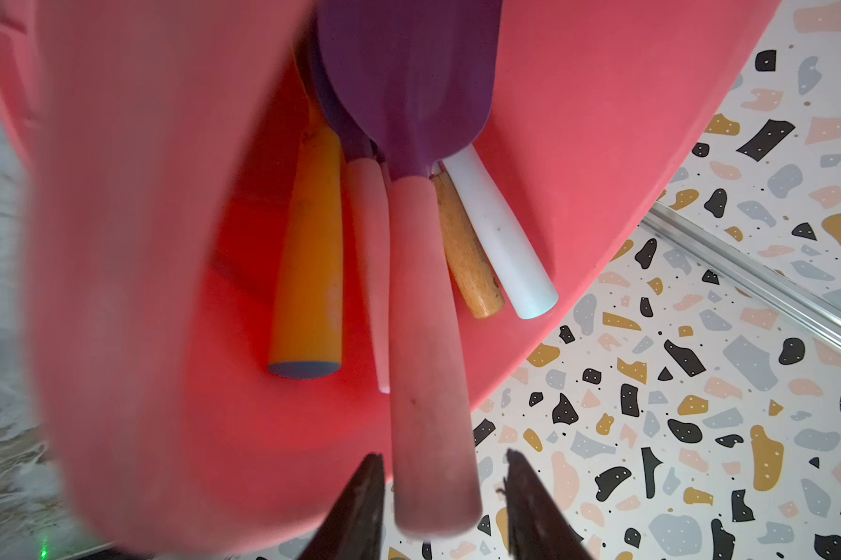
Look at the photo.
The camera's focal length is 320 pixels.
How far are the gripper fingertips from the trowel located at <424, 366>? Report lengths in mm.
30 mm
